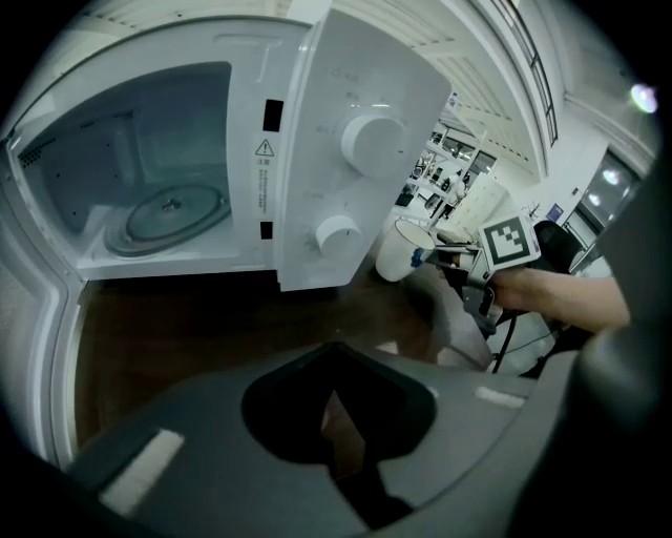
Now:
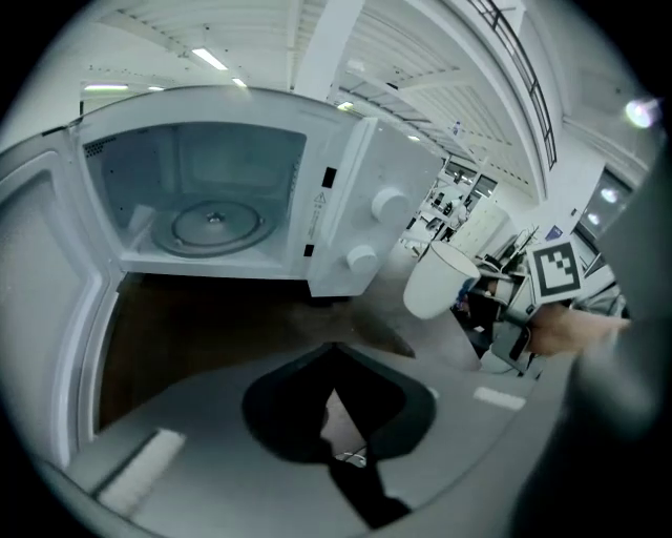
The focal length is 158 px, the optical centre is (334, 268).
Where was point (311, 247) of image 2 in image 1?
[268, 225]
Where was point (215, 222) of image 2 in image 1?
[169, 210]
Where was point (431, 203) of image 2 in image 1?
[428, 179]
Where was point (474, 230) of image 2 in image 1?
[473, 207]
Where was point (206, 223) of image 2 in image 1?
[160, 213]
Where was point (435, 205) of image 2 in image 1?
[433, 181]
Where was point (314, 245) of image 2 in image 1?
[272, 221]
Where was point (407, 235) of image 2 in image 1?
[405, 213]
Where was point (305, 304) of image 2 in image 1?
[274, 300]
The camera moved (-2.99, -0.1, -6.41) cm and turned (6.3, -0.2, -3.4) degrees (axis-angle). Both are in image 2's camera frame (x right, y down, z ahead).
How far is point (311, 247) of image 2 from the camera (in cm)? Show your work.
Match in image 1: (268, 225)
Lens distortion: small
With the camera's turn undone = (268, 225) rotated by (-6.3, 0.2, 3.4) degrees = (272, 240)
Disparity in x = 272 - 311 = -39 px
Pixels from centre = 272 - 334 = -62 px
Depth = (focal length * move right - pixels from centre * move ahead) / disparity = (158 * (-2.99) - (-62) * (-6.41)) / (-39) = (-472.42 - 397.42) / (-39) = -869.84 / (-39) = 22.3 cm
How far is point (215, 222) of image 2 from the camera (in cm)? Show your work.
Match in image 1: (169, 210)
Lens distortion: too large to triangulate
Estimated depth: about 24.8 cm
